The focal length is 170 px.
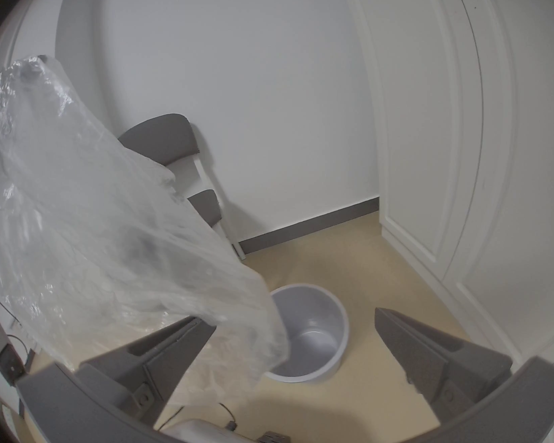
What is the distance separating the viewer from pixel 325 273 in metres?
0.710

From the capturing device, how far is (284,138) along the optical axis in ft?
2.373

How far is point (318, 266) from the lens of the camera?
0.755 meters

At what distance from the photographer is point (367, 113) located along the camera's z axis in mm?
685

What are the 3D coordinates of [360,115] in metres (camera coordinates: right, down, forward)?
(0.386, -0.506, 0.688)

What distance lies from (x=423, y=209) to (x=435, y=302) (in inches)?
13.02

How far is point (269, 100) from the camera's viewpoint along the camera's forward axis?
0.637m

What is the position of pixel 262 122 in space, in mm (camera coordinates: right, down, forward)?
(-66, -417, 682)

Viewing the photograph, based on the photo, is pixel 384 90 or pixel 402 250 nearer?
pixel 384 90

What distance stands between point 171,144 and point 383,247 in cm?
101.4

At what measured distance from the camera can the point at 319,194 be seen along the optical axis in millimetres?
870

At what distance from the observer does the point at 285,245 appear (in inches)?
37.80

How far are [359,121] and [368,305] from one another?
0.798m

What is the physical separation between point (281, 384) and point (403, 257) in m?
0.668

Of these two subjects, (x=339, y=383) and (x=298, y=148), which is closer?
(x=339, y=383)

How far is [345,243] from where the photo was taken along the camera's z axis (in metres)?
0.826

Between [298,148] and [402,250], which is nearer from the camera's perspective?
[402,250]

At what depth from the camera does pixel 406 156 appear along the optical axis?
43.0 cm

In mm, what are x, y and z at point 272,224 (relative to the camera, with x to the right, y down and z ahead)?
(-26, 18, 930)

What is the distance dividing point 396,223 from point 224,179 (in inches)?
30.26

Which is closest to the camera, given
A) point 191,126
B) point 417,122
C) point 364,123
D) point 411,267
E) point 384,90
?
point 417,122

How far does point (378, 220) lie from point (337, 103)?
644 mm

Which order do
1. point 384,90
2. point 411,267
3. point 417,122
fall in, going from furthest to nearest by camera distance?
point 411,267 > point 384,90 > point 417,122
